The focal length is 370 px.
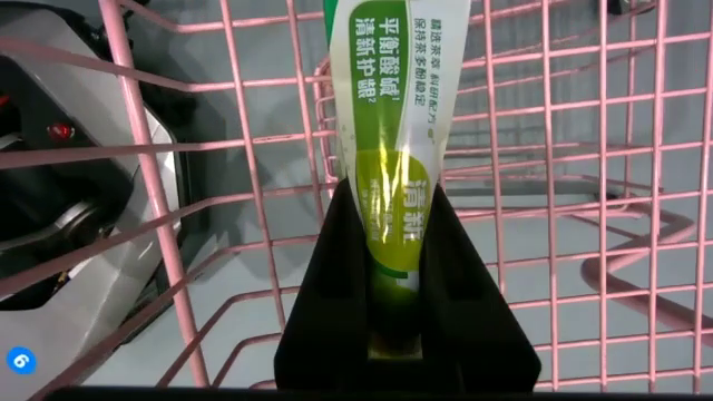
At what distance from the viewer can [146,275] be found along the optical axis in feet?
1.947

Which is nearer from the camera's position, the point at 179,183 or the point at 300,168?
the point at 179,183

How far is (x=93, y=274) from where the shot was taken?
0.585 m

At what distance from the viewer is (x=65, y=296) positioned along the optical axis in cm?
59.6

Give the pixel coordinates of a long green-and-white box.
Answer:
(397, 111)

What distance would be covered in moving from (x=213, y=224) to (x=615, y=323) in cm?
89.5

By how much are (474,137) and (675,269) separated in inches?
20.42

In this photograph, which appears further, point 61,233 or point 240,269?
point 240,269

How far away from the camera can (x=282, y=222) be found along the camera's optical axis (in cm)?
77.8

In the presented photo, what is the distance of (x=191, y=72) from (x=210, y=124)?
10.9 centimetres

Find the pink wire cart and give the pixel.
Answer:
(146, 167)

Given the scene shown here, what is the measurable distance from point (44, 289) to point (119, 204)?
242 mm

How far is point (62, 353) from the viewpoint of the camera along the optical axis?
0.605 meters

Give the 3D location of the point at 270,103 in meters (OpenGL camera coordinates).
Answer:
(-0.157, 0.202, -0.752)

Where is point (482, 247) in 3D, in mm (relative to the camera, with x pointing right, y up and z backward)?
(292, -99, -790)

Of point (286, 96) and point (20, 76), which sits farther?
point (286, 96)

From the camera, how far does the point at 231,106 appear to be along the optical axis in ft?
2.487

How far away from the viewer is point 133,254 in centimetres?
56.2

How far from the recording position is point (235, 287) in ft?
2.676
